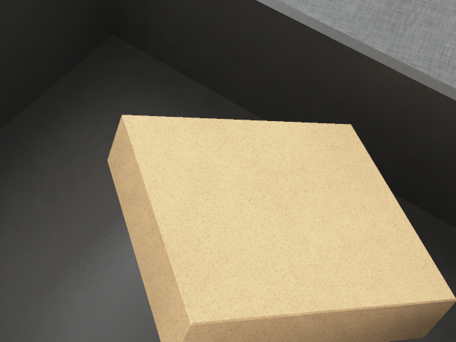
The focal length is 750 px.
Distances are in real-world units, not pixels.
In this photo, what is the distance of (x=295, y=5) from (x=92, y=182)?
0.262 metres

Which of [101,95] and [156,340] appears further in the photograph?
[101,95]

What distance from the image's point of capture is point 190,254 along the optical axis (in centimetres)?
36.2

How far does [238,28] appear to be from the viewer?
0.548 metres

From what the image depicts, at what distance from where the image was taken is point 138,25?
62.4 cm

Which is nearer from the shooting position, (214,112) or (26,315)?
(26,315)

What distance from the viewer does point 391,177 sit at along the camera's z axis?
0.555 metres

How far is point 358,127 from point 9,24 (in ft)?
0.859

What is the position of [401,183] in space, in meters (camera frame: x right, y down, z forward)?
(0.128, 0.009, 0.553)

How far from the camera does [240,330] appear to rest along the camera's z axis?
1.151ft

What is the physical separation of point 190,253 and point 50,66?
0.301 metres

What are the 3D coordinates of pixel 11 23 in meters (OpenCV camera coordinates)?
(-0.156, -0.107, 0.542)

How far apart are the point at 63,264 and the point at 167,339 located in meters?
0.189

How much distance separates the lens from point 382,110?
1.681 ft

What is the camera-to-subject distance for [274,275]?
0.371 m

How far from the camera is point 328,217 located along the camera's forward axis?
415 millimetres
